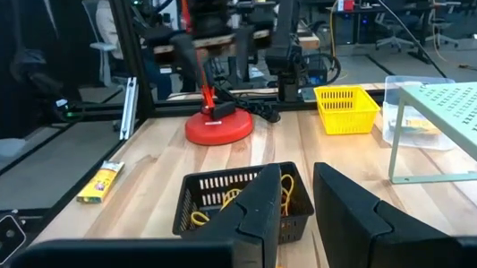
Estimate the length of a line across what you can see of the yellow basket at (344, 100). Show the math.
True span: about 11.6 cm
Edges: (319, 110), (379, 110)
Apparent span = 379 - 319 = 60 px
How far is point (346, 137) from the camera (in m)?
0.59
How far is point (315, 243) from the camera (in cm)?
35.4
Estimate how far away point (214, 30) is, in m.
0.42
